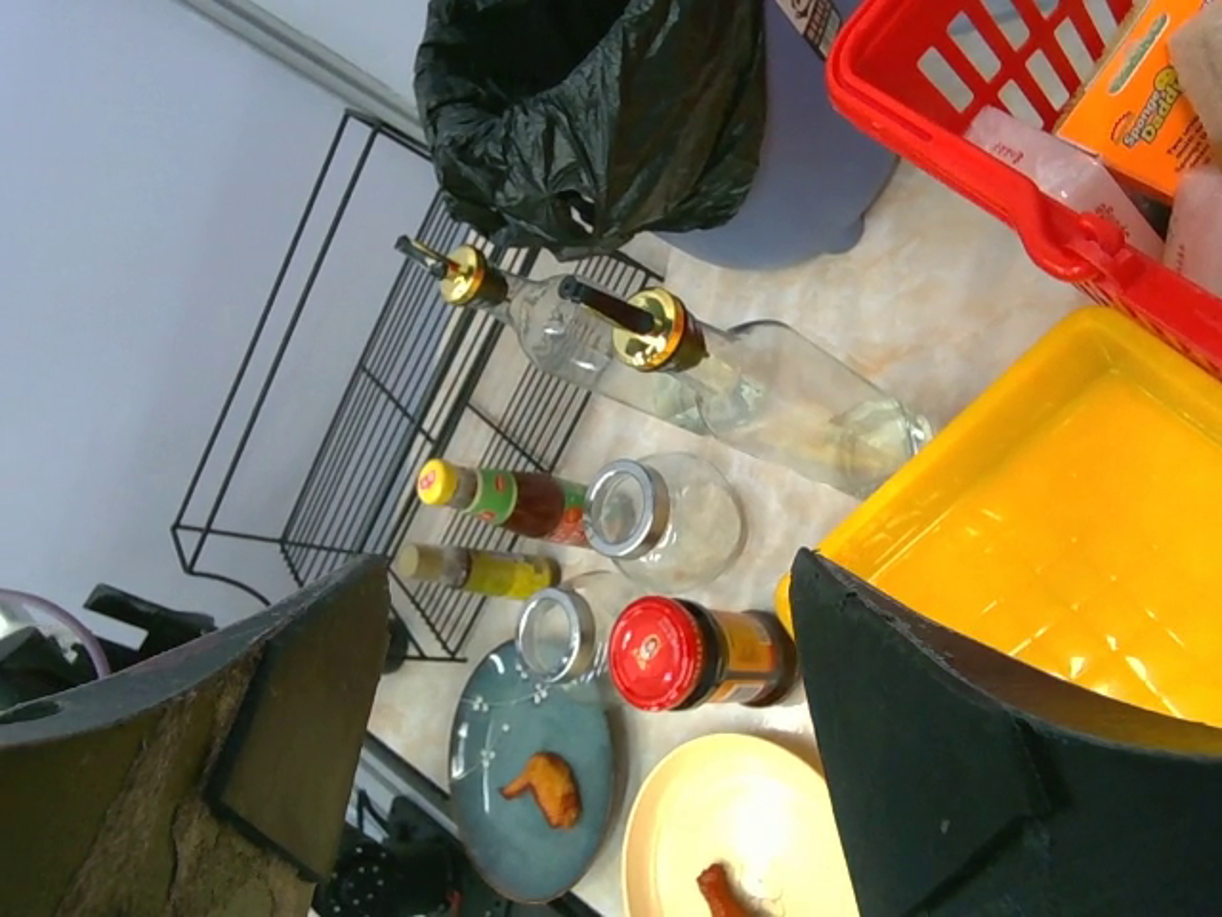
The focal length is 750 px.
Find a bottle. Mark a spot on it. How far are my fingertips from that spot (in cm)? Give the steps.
Where the fingertips would meet: at (592, 566), depth ≈ 14.9 cm
Bottle: at (531, 505), depth ≈ 57.3 cm
Forward = object depth - fingertip depth = 57.3 - 14.9 = 42.4 cm
Right of the fingertips ≈ -5.7 cm
Down from the fingertips ≈ 1.1 cm
Distance = √(forward² + right² + down²) = √(42.4² + (-5.7)² + 1.1²) = 42.8 cm
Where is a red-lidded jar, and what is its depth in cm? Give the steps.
Location: (680, 654)
Opposite edges: (702, 608), (702, 702)
Apparent size = 702 - 608 = 94 px
Physical size ≈ 5.3 cm
Distance = focal length · physical size / apparent size = 750 · 5.3 / 94 = 42.3 cm
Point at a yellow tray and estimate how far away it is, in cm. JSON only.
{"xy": [1051, 530], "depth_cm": 42.6}
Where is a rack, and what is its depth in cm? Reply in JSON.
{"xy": [367, 453], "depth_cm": 75.1}
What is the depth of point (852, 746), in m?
0.111
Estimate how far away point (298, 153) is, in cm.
83.3
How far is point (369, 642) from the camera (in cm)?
13.3
